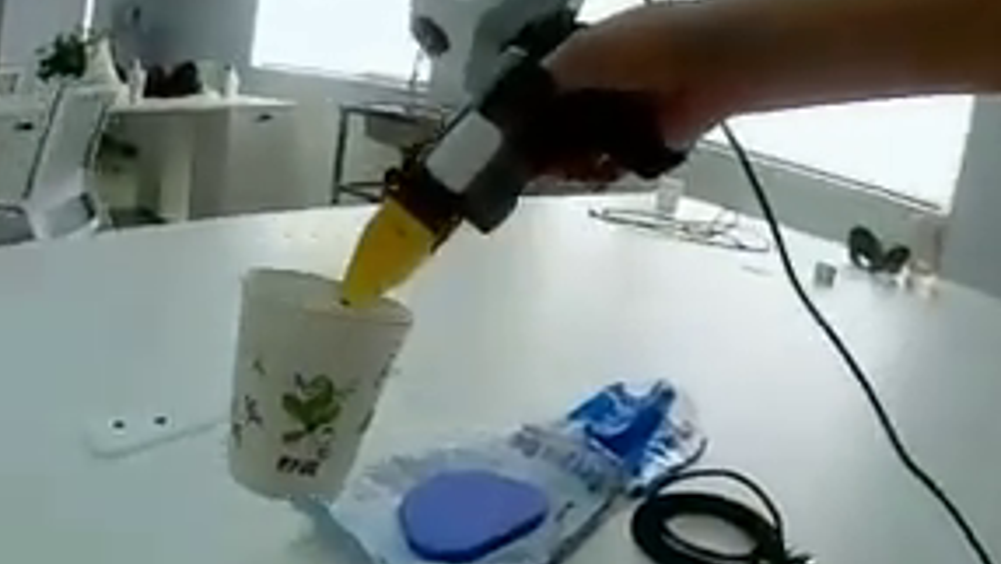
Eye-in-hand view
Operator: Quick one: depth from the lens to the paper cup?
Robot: About 26.4 centimetres
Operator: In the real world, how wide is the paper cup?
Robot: About 5.6 centimetres
